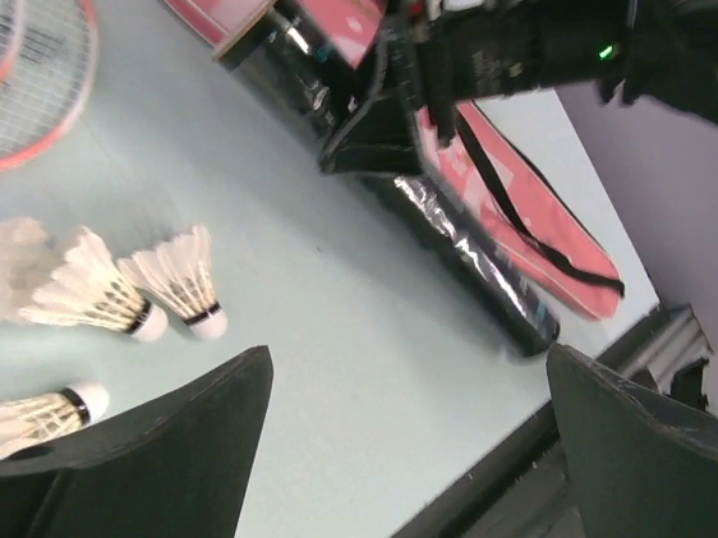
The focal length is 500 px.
Q: Does the end effector need a leftward or rightward shift to align with the white shuttlecock at column 171, row 270?
A: left
Q: What forward advance puts the fingertips level with the pink cover at column 213, row 4?
A: approximately 0.40 meters
Q: Tell me the sideways offset of the pink cover at column 213, row 4 relative to the end effector.
A: left: 0.18 meters
Q: Is the pink-white racket at column 46, row 84 to the gripper's left or to its right?
A: left
Q: How far must you still advance to be level with the white shuttlecock at column 171, row 270?
A: approximately 0.14 meters
